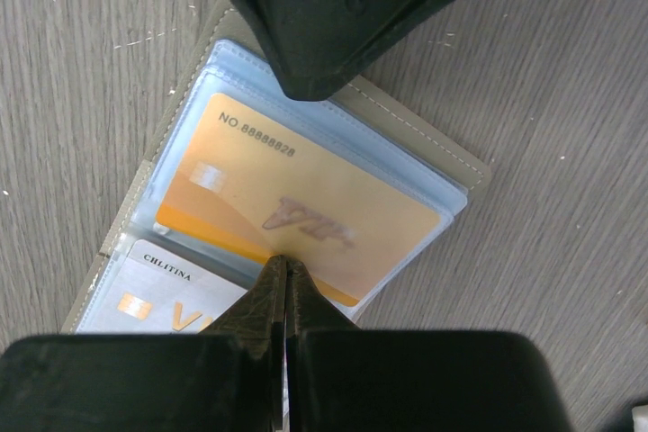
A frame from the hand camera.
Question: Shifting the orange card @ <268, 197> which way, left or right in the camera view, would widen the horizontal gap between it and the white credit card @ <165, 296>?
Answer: right

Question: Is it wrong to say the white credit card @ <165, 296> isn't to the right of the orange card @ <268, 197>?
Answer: no

